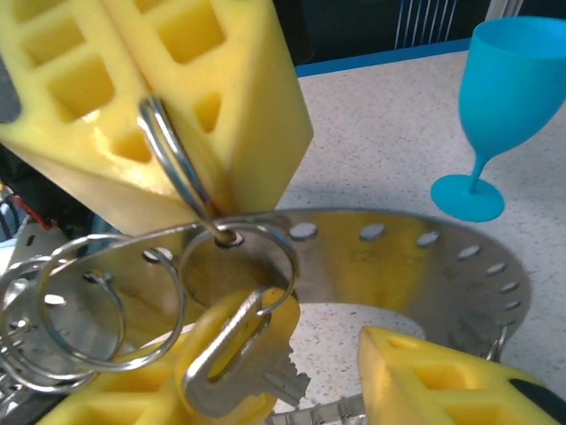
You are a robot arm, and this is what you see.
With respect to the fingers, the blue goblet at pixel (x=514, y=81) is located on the right.
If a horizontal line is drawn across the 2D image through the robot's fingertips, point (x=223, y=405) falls below it.
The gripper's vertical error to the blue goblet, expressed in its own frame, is 5.0 cm up.
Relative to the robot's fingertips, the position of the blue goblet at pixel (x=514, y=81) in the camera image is higher.
